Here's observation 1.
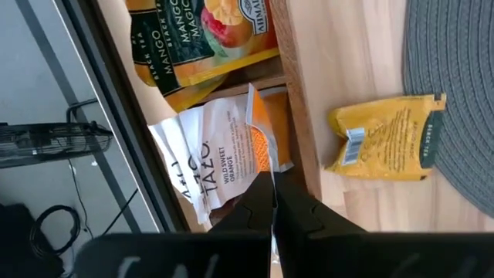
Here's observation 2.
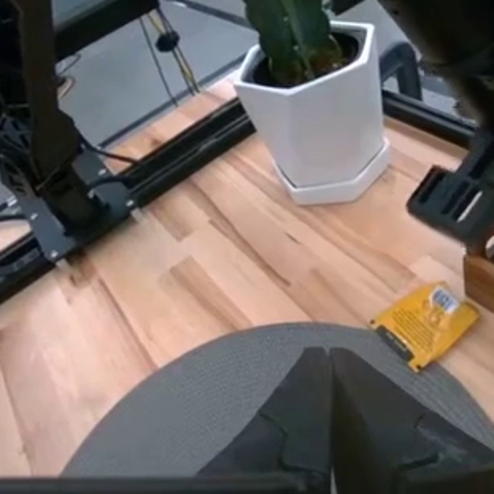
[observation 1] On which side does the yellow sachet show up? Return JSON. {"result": "right"}
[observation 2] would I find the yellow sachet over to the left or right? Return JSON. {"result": "right"}
